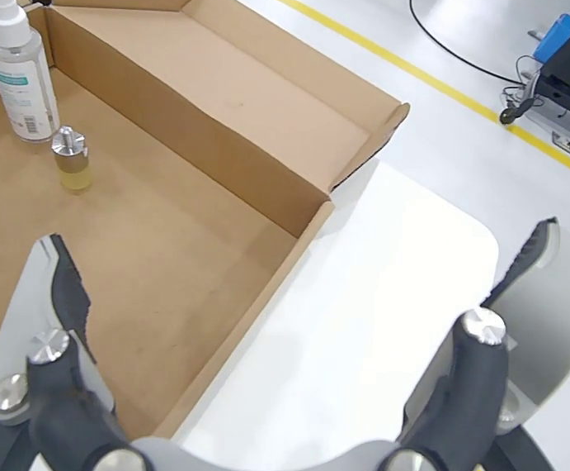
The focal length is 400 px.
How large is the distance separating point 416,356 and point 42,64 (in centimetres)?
39.2

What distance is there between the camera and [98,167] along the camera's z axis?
357mm

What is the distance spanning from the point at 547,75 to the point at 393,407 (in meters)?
1.888

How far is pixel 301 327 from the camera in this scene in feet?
1.097

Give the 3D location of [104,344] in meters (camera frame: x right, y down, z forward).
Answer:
(-0.131, 0.079, 0.286)

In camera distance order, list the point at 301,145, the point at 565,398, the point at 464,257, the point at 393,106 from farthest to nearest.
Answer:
the point at 565,398 > the point at 393,106 > the point at 464,257 > the point at 301,145

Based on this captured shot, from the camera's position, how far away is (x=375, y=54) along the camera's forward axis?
5.664ft

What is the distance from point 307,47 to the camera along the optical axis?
20.11 inches

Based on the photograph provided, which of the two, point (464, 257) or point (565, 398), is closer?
point (464, 257)

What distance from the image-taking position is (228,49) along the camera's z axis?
1.592 feet

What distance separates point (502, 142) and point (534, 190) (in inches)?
9.93

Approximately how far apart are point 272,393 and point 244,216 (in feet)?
0.519

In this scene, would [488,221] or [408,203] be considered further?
[488,221]

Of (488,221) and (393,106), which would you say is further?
(488,221)

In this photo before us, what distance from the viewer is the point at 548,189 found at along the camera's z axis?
153.1 cm

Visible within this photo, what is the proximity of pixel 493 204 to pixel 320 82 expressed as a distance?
1.132 meters

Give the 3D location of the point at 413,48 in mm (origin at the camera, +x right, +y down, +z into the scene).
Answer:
(620, -909, 1852)

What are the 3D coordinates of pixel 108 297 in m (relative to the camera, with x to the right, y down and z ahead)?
(-0.136, 0.048, 0.303)

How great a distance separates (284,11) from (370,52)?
436 mm

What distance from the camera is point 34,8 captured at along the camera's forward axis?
1.112 ft

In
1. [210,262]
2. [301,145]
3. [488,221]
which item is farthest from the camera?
[488,221]

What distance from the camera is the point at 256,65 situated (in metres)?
0.485

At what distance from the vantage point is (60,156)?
30.2 cm
